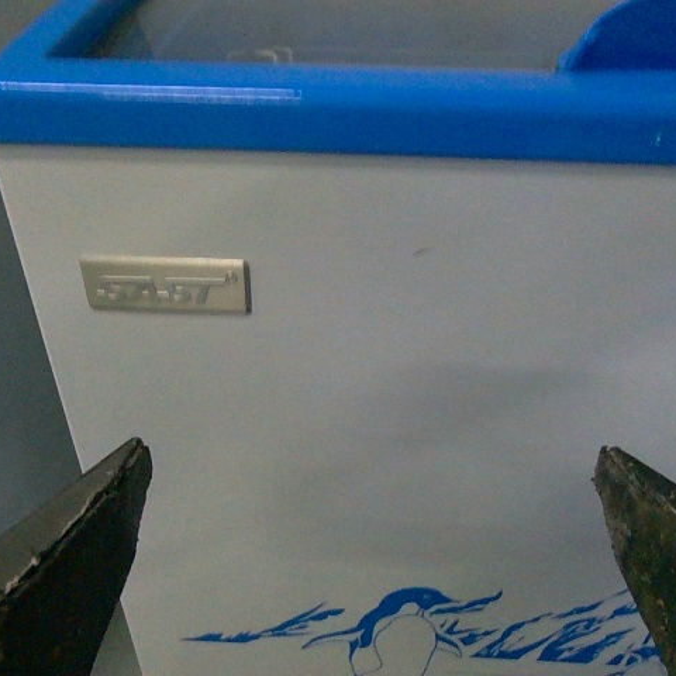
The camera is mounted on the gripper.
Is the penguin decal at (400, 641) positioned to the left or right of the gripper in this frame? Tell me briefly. right
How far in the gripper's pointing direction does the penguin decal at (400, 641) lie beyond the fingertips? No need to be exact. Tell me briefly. Roughly 6 inches ahead of the tips.
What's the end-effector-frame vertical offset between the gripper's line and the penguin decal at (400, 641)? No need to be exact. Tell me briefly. Nudge it 11 inches down.
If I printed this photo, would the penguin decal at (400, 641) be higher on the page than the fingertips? No.
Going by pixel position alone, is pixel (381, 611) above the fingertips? No.
